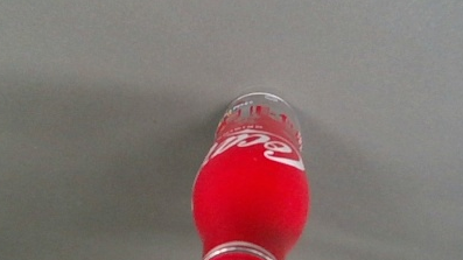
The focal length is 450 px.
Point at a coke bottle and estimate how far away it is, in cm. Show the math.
Position in the image: (252, 199)
Edges: (195, 223), (304, 225)
Size in pixels = √((304 − 195)² + (225 − 223)²) = 109 px
True size ≈ 4.0 cm
Depth = focal length × true size / size in pixels = 450 × 4.0 / 109 = 16.5 cm
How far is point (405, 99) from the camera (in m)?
0.282
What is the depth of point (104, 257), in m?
0.341
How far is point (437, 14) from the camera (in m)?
0.263
